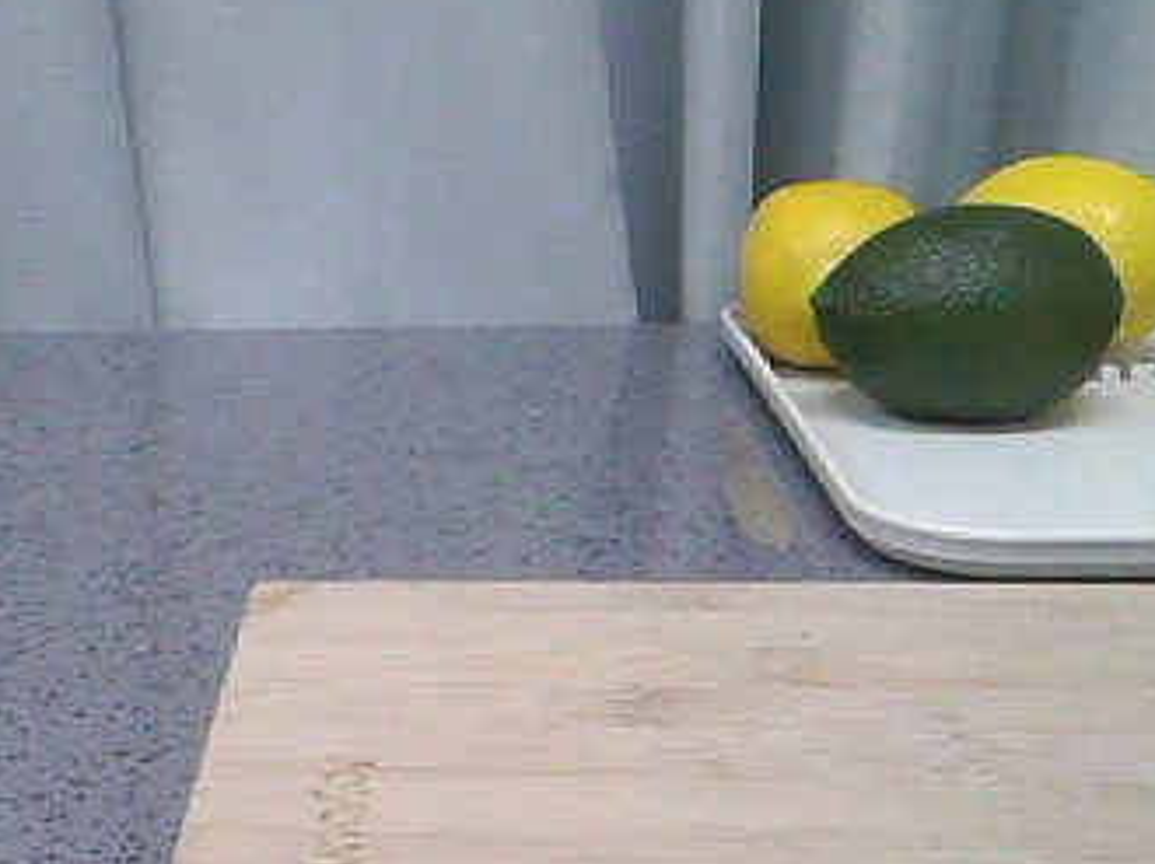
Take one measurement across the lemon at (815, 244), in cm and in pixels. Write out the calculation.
Actual size ~ 5.8 cm
Opposite edges: (762, 343), (849, 184)
Apparent size = sqrt((849 - 762)**2 + (343 - 184)**2) = 181 px
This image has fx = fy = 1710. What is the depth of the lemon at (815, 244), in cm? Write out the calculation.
Distance = focal length * actual size / apparent size = 1710 * 5.8 / 181 = 54.8 cm
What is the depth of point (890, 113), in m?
0.659
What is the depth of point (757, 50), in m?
0.653
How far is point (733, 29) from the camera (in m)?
0.642
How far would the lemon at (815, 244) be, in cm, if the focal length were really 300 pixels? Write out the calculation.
Distance = focal length * actual size / apparent size = 300 * 5.8 / 181 = 9.6 cm
